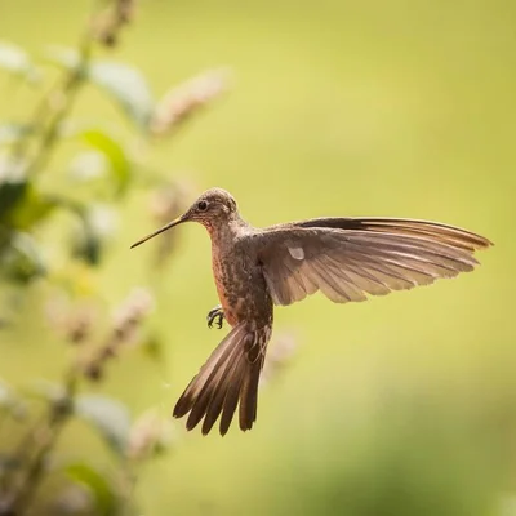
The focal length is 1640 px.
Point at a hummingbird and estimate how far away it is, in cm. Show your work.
Location: (297, 279)
Edges: (173, 410), (457, 227)
Size in pixels = sqrt((457 - 173)**2 + (410 - 227)**2) = 338 px
True size ~ 20.0 cm
Depth = focal length * true size / size in pixels = 1640 * 20.0 / 338 = 97.0 cm
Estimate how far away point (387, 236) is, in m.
0.97
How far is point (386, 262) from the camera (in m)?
0.97
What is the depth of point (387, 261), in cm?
96.6
